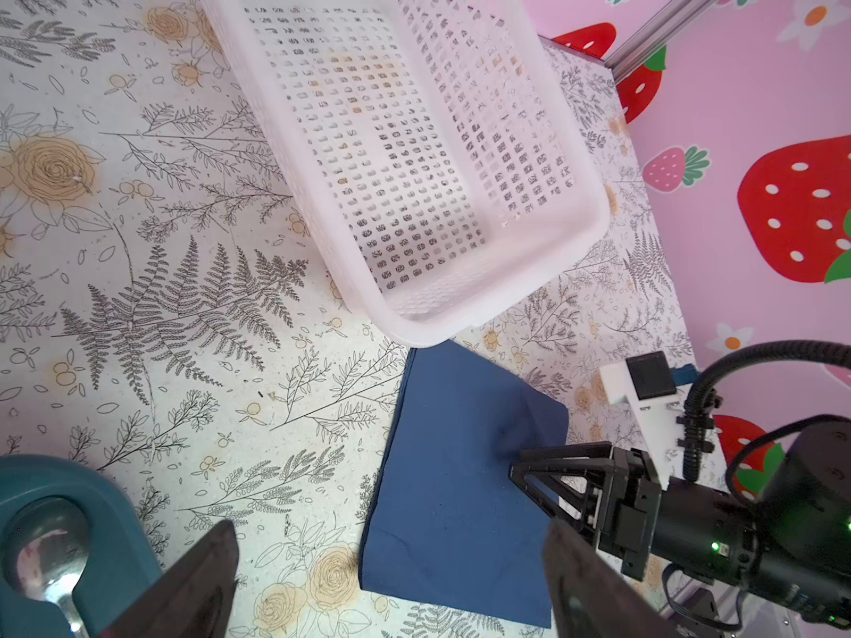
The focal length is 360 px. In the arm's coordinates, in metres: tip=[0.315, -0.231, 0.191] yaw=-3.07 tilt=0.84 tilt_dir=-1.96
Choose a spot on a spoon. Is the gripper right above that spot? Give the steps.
Spoon: pixel (47, 530)
Going straight down, the gripper lands at: (273, 478)
Gap right in the image ≈ -0.117 m
Gap up in the image ≈ -0.019 m
Image right, in the arm's axes = (cos(yaw), sin(yaw)) = (cos(-3.07), sin(-3.07)) = (-0.997, -0.072)
Image up, in the arm's axes = (-sin(yaw), cos(yaw)) = (0.072, -0.997)
Move = gap right · image right + gap up · image up = -0.117 · (-0.997, -0.072) + (-0.019) · (0.072, -0.997) = (0.115, 0.027) m
New position = tip + move = (0.315, -0.231) + (0.115, 0.027) = (0.430, -0.204) m
Distance to move = √(0.115² + 0.027²) = 0.118 m
Lined up (within 0.02 m)? 0.118 ≥ 0.02, so no
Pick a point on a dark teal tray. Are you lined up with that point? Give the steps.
Dark teal tray: pixel (118, 579)
Going straight down, the gripper lands at: (273, 478)
Gap right in the image ≈ -0.082 m
Gap up in the image ≈ -0.046 m
Image right, in the arm's axes = (cos(yaw), sin(yaw)) = (cos(-3.07), sin(-3.07)) = (-0.997, -0.072)
Image up, in the arm's axes = (-sin(yaw), cos(yaw)) = (0.072, -0.997)
Move = gap right · image right + gap up · image up = -0.082 · (-0.997, -0.072) + (-0.046) · (0.072, -0.997) = (0.078, 0.052) m
New position = tip + move = (0.315, -0.231) + (0.078, 0.052) = (0.393, -0.179) m
Distance to move = √(0.078² + 0.052²) = 0.094 m
Lined up (within 0.02 m)? 0.094 ≥ 0.02, so no
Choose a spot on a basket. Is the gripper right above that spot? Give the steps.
Basket: pixel (419, 125)
Going straight down, the gripper lands at: (273, 478)
Gap right in the image ≈ 0.120 m
Gap up in the image ≈ 0.319 m
Image right, in the arm's axes = (cos(yaw), sin(yaw)) = (cos(-3.07), sin(-3.07)) = (-0.997, -0.072)
Image up, in the arm's axes = (-sin(yaw), cos(yaw)) = (0.072, -0.997)
Move = gap right · image right + gap up · image up = 0.120 · (-0.997, -0.072) + 0.319 · (0.072, -0.997) = (-0.097, -0.327) m
New position = tip + move = (0.315, -0.231) + (-0.097, -0.327) = (0.218, -0.558) m
Distance to move = √((-0.097)² + (-0.327)²) = 0.341 m
Lined up (within 0.02 m)? 0.341 ≥ 0.02, so no
